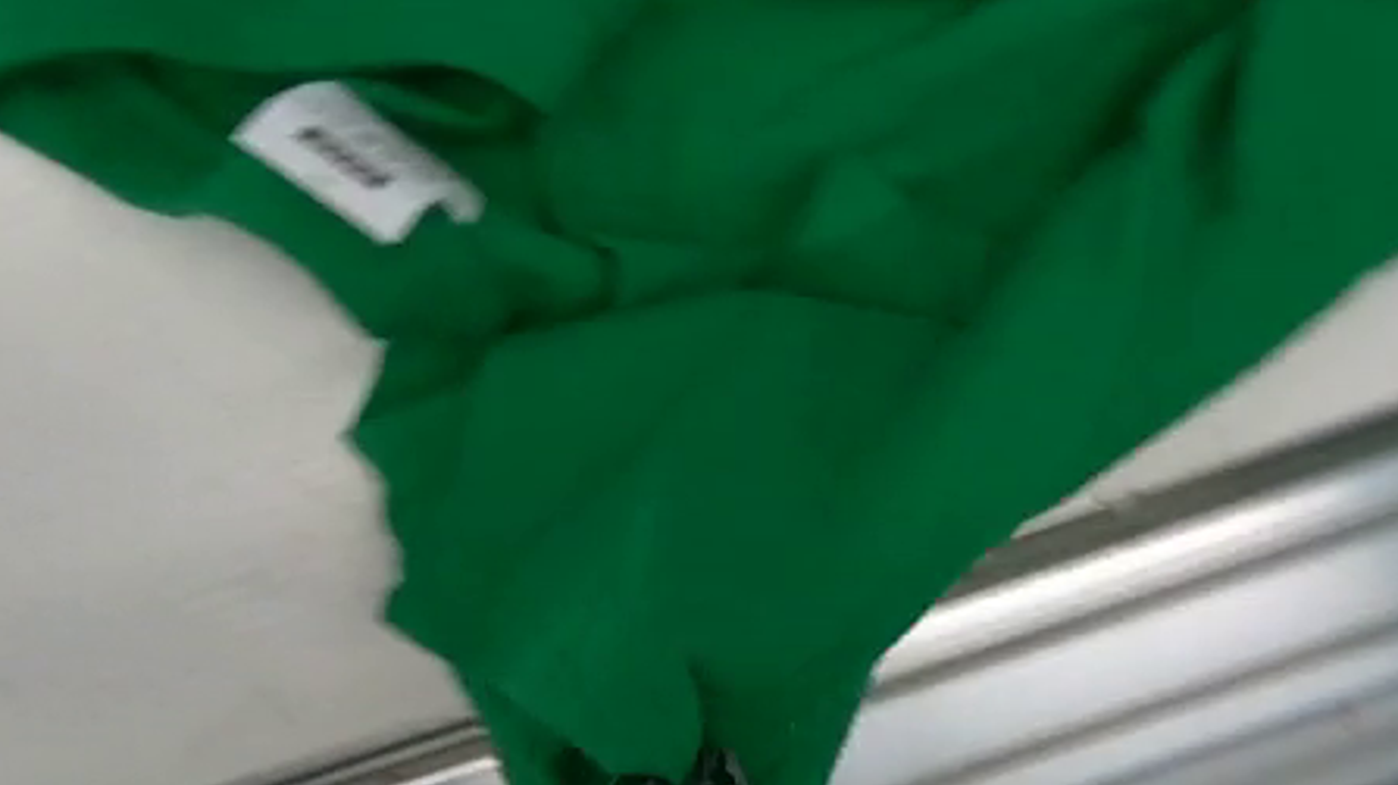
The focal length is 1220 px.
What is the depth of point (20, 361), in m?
0.254
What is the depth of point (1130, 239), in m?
0.245
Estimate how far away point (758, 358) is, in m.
0.254
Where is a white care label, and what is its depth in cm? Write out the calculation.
Pixel: (314, 132)
Endpoints: (332, 208), (390, 126)
Size in the image = √((390 - 332)² + (208 - 126)²) = 100 px
Physical size ≈ 1.9 cm
Distance from the camera = focal length × physical size / size in the image = 1220 × 1.9 / 100 = 23.2 cm
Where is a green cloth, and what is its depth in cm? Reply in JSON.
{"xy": [911, 139], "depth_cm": 25.2}
